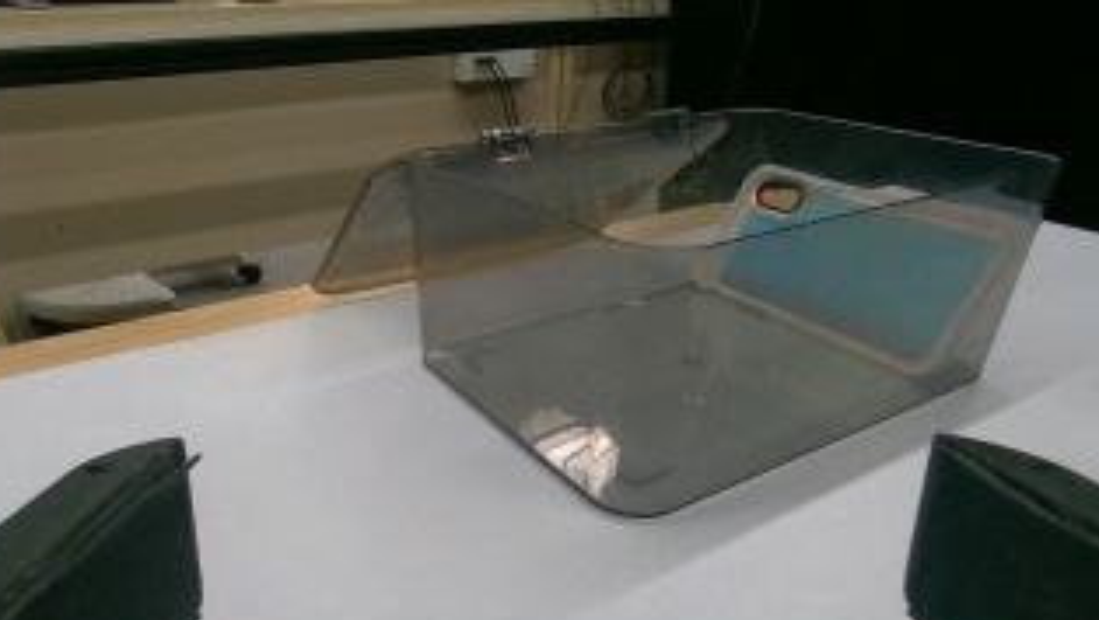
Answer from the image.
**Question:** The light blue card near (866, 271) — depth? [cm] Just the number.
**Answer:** 26.1

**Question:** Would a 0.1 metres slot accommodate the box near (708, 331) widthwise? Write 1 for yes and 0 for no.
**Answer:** 0

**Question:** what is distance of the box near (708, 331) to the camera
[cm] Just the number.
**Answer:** 23.3

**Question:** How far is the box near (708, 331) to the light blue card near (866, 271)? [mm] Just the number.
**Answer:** 73

